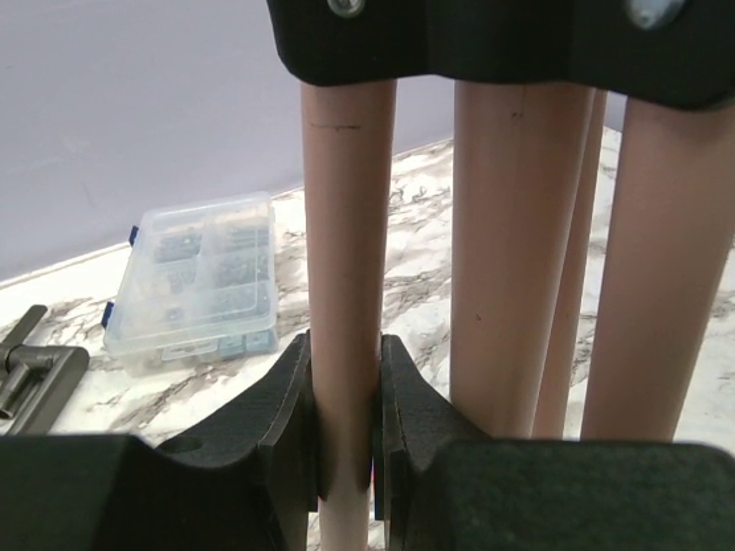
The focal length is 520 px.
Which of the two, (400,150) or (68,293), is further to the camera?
(400,150)

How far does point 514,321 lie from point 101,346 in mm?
461

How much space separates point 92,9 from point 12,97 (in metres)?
0.11

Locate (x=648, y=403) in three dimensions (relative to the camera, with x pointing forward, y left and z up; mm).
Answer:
(82, -45, -20)

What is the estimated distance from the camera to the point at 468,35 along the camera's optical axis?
0.208 ft

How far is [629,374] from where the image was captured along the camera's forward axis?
3.14 inches

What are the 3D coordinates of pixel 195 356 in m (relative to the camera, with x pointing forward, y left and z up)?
(0.428, 0.142, -0.067)

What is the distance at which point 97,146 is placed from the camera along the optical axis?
53.3 centimetres

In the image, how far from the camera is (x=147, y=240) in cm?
51.3

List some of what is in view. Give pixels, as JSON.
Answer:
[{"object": "small clear plastic box", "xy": [197, 282]}]

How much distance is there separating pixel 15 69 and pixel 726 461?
0.59m

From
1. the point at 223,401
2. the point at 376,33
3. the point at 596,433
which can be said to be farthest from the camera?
the point at 223,401

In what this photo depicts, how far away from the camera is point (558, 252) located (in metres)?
0.08

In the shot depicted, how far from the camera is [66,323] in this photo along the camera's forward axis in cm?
48.9

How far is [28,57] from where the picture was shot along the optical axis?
1.541 ft

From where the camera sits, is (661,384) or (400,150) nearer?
(661,384)

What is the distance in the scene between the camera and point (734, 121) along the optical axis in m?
0.06

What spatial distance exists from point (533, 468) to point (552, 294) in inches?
2.38
